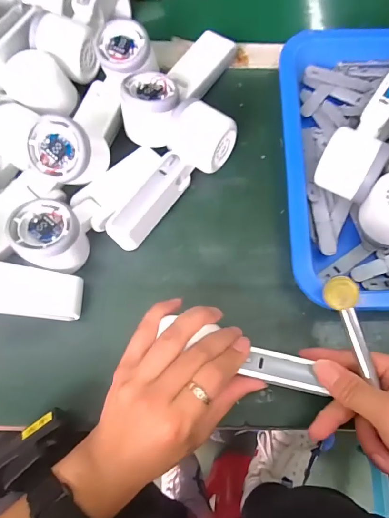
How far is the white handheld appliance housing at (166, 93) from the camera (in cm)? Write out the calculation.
Edge pixels: (214, 32), (130, 140)
Actual size ≈ 14.9 cm
Size in pixels = sqrt((214 - 130)^2 + (140 - 32)^2) = 137 px
Focal length ≈ 350 px
Distance from the camera = focal length * actual size / size in pixels = 350 * 14.9 / 137 = 38.1 cm
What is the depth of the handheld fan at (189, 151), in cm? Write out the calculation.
Edge pixels: (216, 109), (128, 251)
Actual size ≈ 16.5 cm
Size in pixels = sqrt((216 - 128)^2 + (251 - 109)^2) = 167 px
Distance from the camera = focal length * actual size / size in pixels = 350 * 16.5 / 167 = 34.6 cm
